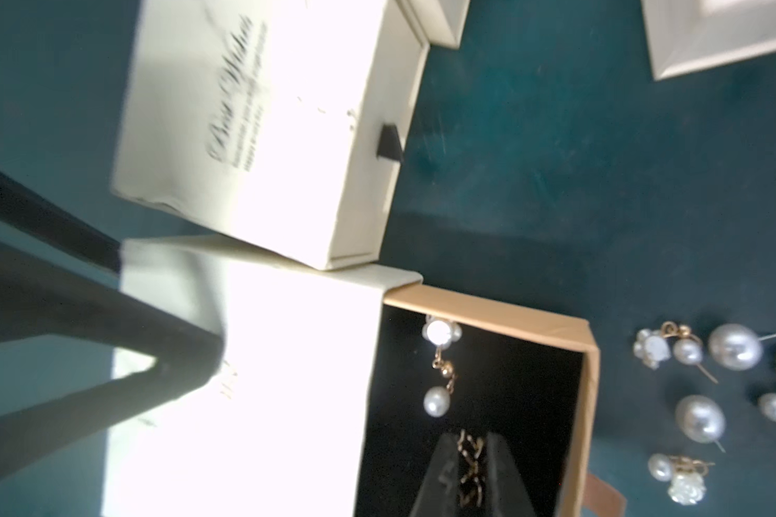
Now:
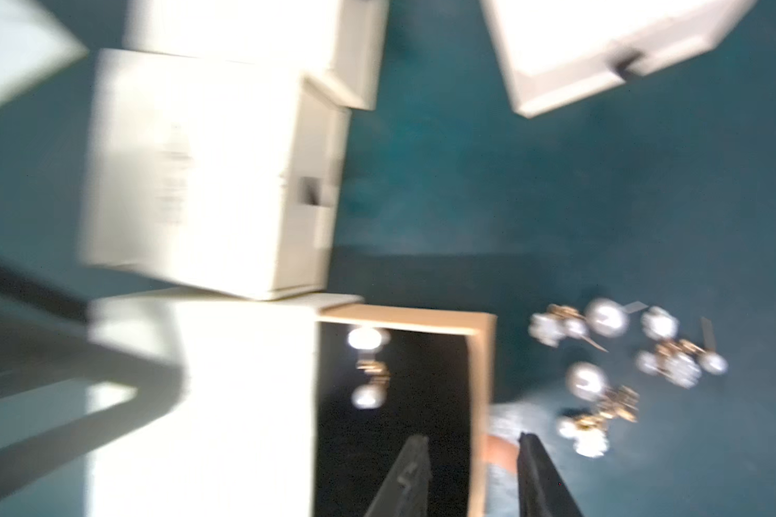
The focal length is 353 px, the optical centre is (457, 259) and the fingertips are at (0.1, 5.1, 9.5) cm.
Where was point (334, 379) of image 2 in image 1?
[391, 374]
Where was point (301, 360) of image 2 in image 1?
[361, 349]
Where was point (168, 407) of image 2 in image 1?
[202, 383]
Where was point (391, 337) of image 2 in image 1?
[462, 333]
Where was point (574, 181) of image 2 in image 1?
[713, 170]
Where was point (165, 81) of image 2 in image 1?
out of view
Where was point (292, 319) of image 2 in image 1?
[355, 299]
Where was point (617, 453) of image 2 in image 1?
[717, 507]
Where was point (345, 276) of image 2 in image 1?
[403, 249]
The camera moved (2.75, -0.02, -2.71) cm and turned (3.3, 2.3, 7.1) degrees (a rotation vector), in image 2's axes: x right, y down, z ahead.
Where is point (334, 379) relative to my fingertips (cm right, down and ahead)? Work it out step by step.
Match in image 1: (391, 374)
Lens distortion: small
Without the rotation = (391, 374) rotated by (-3.3, -2.3, -7.1) degrees = (391, 406)
Parallax in x = 391 - 334 = 57 px
Pixels from centre = 391 - 457 = -66 px
Depth = (focal length · move right - pixels from centre · move ahead) / parallax = (353 · 2.75 - (-66) · (-2.71)) / 57 = (970.75 - 178.86) / 57 = 791.89 / 57 = 13.9 cm
Right of the camera ≈ -4.9 cm
Down from the camera ≈ 4.4 cm
Offset = (right, down, depth) - fingertips = (-4.9, 4.4, 13.9) - (0.1, 5.1, 9.5) = (-5.0, -0.7, 4.4) cm
Between the fingers? no
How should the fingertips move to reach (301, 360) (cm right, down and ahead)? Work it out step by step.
Match in image 1: (361, 349)
Lens distortion: small
Without the rotation = (361, 349) rotated by (-3.3, -2.3, -7.1) degrees = (357, 385)
Parallax in x = 357 - 301 = 56 px
Pixels from centre = 357 - 457 = -100 px
Depth = (focal length · move right - pixels from centre · move ahead) / parallax = (353 · 2.75 - (-100) · (-2.71)) / 56 = (970.75 - 271) / 56 = 699.75 / 56 = 12.5 cm
Right of the camera ≈ -5.6 cm
Down from the camera ≈ 3.4 cm
Offset = (right, down, depth) - fingertips = (-5.6, 3.4, 12.5) - (0.1, 5.1, 9.5) = (-5.7, -1.7, 3.0) cm
Between the fingers? no
